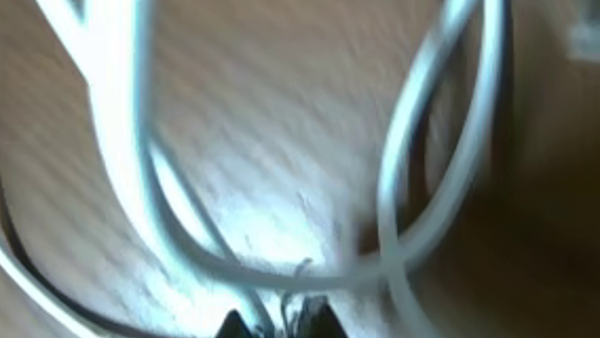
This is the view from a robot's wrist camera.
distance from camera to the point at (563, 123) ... 11 cm
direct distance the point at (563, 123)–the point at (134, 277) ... 8 cm
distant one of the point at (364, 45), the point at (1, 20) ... The point at (1, 20)
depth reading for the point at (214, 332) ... 13 cm
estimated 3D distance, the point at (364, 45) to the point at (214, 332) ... 6 cm
